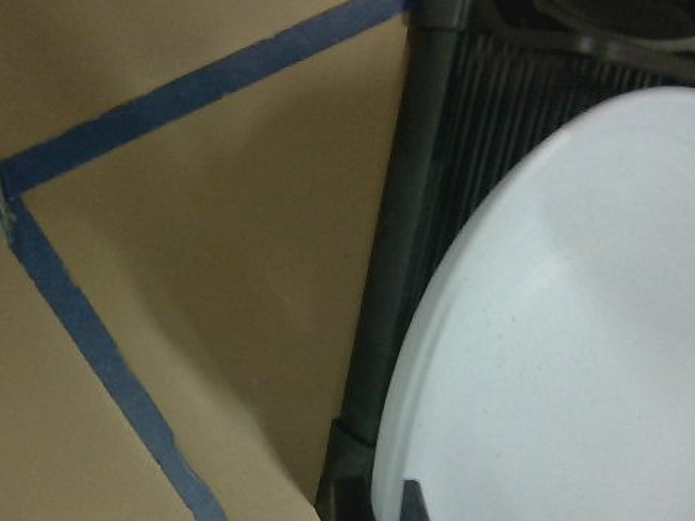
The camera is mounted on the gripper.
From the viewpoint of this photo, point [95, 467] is 21.0 cm away.
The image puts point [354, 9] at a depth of 20.3 cm.
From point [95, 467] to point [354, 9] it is 16.2 cm.
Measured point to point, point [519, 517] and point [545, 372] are 4.3 cm apart.
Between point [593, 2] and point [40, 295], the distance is 18.3 cm.
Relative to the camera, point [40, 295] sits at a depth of 18.9 cm.
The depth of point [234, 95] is 19.5 cm.
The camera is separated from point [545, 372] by 19.3 cm.
